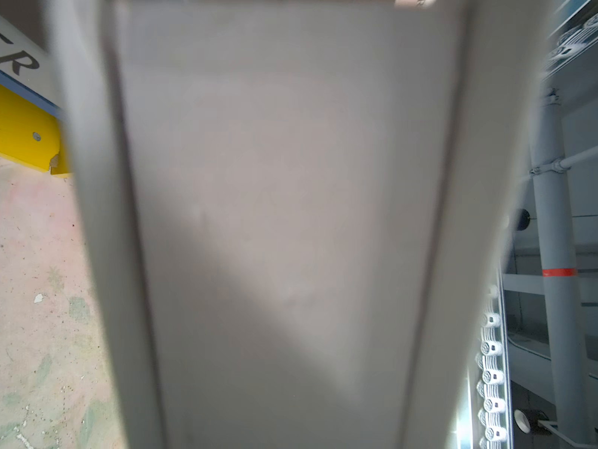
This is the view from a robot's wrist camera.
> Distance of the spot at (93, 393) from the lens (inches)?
13.5 in
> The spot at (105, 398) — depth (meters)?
0.363 m
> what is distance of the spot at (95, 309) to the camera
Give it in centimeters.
36.1 cm
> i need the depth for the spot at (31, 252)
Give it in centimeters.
27.7 cm
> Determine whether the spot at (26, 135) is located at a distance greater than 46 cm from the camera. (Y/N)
N
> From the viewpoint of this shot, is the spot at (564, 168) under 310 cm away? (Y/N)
Y
